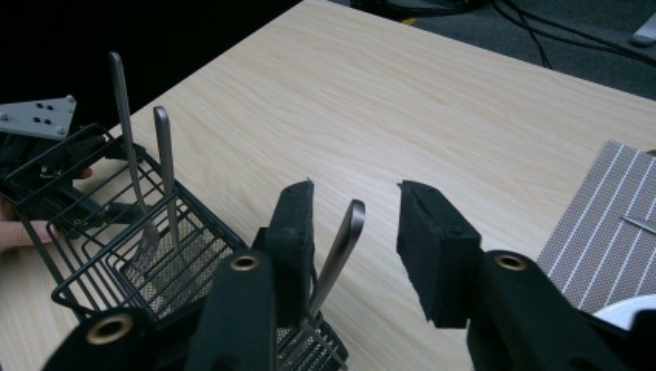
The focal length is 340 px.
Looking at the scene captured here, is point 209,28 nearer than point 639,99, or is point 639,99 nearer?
point 639,99

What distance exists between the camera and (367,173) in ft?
1.15

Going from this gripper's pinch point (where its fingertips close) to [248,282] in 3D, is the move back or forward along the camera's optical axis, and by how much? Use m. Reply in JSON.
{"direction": "back", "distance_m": 0.049}

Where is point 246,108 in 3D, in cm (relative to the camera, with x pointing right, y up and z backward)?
(-10.5, 10.0, -43.9)

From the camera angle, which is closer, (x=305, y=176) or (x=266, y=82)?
(x=305, y=176)

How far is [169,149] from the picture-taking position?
16.0cm

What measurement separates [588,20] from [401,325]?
1.76 meters

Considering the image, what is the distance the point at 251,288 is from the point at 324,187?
0.936 feet

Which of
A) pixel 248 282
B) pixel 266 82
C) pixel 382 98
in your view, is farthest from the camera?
pixel 266 82

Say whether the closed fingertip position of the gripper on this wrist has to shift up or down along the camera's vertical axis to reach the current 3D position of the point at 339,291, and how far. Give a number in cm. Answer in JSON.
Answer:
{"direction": "down", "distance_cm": 8.3}

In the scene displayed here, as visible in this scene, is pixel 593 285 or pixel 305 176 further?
pixel 305 176

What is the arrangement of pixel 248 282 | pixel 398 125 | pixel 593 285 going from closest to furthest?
1. pixel 248 282
2. pixel 593 285
3. pixel 398 125

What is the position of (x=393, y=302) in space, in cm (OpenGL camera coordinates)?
(5.3, -9.4, -27.0)

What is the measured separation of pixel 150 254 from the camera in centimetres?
29.2

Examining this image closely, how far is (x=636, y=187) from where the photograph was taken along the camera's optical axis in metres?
0.29

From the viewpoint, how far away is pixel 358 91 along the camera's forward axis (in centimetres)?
42.7

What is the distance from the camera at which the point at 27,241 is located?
30.1 centimetres

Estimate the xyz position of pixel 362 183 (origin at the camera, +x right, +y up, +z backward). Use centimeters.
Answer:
(3.6, 0.2, -34.3)

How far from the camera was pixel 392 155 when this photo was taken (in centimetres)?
35.8

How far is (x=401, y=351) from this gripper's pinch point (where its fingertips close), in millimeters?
185

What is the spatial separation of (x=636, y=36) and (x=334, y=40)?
144.1 cm

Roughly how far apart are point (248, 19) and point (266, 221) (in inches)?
47.69

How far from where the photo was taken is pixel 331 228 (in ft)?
1.04

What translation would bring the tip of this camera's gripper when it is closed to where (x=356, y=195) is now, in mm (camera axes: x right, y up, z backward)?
(20, -4, -223)

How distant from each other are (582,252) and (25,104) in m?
0.47

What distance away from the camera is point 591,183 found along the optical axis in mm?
302

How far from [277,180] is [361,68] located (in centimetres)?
20.3
